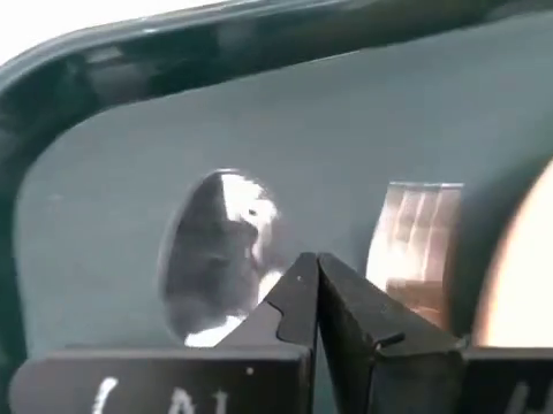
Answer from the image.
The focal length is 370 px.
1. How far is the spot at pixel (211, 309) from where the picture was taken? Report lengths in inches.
Close to 5 inches.
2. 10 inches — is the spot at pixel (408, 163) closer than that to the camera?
yes
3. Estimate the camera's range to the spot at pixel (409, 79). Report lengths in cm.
Roughly 17 centimetres.
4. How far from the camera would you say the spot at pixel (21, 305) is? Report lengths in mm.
I'd say 126 millimetres.
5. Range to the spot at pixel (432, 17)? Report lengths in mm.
About 166 millimetres.
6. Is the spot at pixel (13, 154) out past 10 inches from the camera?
no
